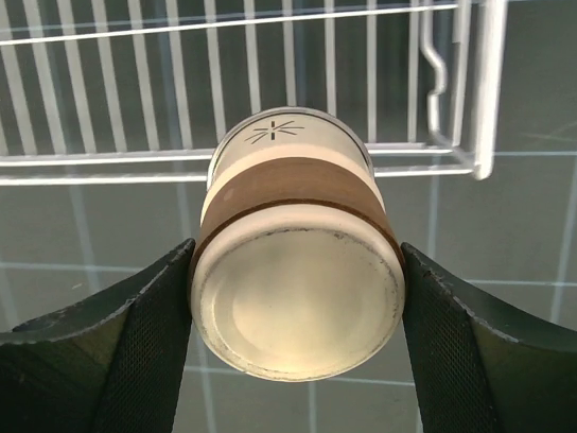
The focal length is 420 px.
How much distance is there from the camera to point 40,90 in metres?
0.360

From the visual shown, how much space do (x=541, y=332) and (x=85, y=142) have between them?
0.382m

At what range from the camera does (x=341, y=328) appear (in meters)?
0.127

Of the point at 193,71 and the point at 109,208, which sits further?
the point at 109,208

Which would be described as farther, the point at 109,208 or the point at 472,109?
the point at 109,208

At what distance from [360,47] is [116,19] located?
0.640ft

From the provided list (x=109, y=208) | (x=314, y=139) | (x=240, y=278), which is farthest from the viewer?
(x=109, y=208)

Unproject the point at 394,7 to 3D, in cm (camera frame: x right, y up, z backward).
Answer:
(7.6, 15.0, -28.9)

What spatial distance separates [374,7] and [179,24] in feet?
0.494

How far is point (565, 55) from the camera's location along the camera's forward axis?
0.916 feet

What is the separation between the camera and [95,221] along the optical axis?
1.295 feet

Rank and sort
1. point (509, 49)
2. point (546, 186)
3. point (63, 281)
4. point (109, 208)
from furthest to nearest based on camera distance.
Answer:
point (63, 281) → point (109, 208) → point (546, 186) → point (509, 49)

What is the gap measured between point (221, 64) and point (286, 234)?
0.254 m

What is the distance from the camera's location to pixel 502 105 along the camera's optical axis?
0.976 feet

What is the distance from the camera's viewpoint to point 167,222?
381 mm

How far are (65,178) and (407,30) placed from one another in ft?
1.051

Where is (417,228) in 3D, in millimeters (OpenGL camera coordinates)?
(107, -10, -340)

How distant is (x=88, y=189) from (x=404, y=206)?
28.2 cm

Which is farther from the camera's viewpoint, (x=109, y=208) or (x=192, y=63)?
(x=109, y=208)

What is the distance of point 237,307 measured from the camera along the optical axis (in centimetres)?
12.4

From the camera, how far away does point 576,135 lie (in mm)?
294

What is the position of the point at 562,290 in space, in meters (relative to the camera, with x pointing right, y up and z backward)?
(0.227, -0.061, -0.333)

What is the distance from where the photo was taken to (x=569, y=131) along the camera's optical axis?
0.294 meters
